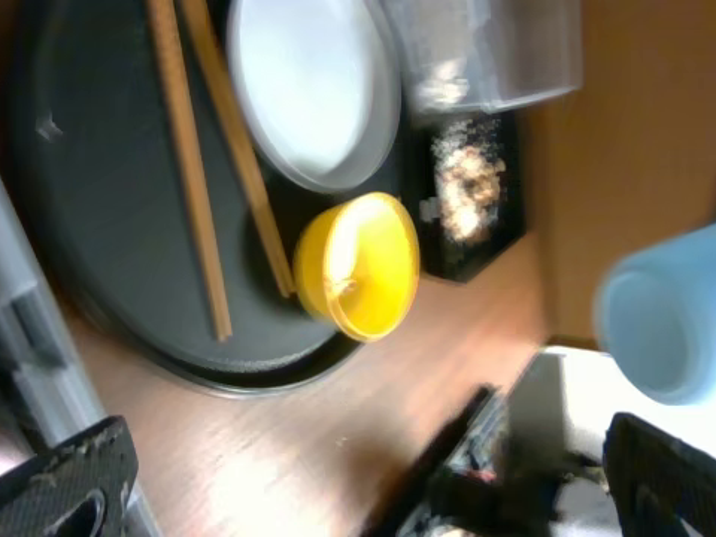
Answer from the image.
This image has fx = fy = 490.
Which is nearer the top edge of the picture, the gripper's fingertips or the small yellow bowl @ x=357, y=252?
The small yellow bowl @ x=357, y=252.
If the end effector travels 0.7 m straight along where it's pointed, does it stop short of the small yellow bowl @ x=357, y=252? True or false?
False.
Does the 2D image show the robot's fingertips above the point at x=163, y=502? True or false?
True.
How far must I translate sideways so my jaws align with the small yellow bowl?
0.014 m to the left.
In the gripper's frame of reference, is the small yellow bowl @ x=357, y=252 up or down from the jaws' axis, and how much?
0.106 m down.
